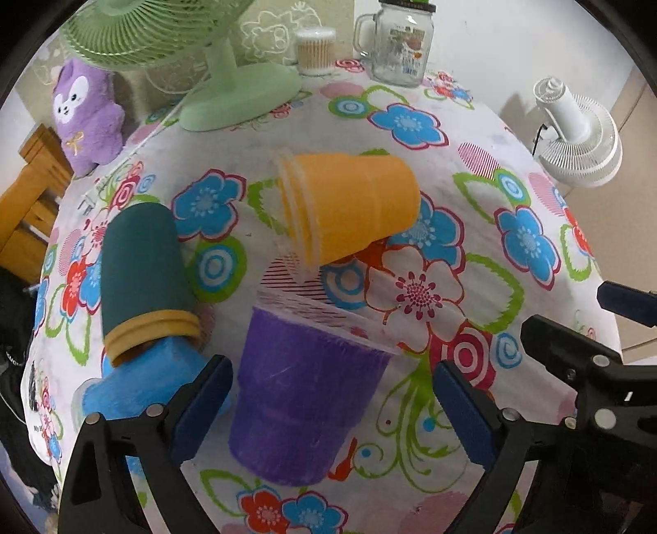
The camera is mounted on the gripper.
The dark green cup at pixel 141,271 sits 0.114 m from the camera.
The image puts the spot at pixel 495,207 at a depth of 0.185 m.
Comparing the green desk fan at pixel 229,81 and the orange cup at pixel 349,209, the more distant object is the green desk fan.
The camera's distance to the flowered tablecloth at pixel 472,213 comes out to 0.181 m.
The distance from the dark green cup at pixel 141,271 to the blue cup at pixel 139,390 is 0.066 m.
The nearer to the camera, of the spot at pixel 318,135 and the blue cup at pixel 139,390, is the blue cup at pixel 139,390.
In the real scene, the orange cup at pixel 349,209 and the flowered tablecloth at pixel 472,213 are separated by 0.131 m, point to point.
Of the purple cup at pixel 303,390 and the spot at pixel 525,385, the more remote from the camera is the spot at pixel 525,385.
